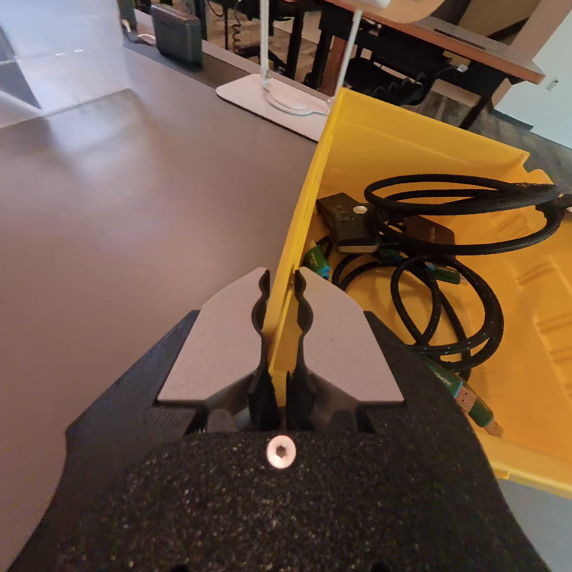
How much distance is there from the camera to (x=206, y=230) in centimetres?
23.9

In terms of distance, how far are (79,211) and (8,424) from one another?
17.3cm

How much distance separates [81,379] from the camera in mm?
151

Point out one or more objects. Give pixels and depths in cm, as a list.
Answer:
- yellow bin [309,198]: 15.6 cm

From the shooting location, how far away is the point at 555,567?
147 mm

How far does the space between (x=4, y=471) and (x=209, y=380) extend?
15.0 cm

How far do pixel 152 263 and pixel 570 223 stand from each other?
0.335 metres

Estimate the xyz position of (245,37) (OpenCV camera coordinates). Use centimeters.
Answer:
(-48.5, -298.2, 288.5)

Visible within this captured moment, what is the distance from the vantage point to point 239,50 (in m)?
2.243

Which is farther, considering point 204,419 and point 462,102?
point 462,102

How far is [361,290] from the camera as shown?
0.771 ft

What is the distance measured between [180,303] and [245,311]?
0.119 m

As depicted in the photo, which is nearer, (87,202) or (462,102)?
(87,202)

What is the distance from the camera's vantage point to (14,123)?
0.264 m

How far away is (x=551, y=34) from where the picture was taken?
2658mm

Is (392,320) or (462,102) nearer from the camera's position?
(392,320)

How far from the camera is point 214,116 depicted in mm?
366

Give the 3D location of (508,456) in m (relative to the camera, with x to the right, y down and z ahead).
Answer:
(0.115, 0.088, 0.124)
